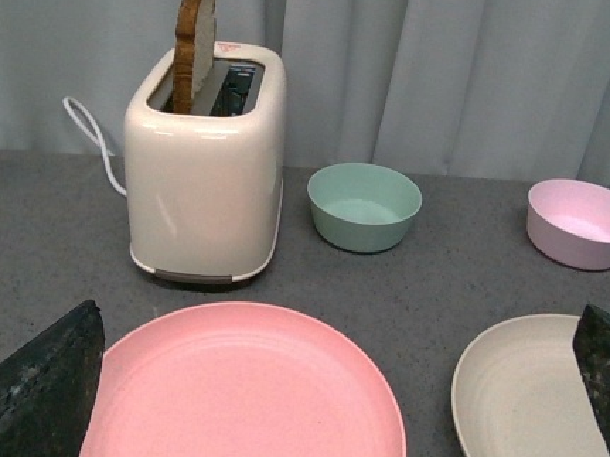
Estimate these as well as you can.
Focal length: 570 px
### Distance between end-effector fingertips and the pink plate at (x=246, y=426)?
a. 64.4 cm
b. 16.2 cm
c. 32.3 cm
c

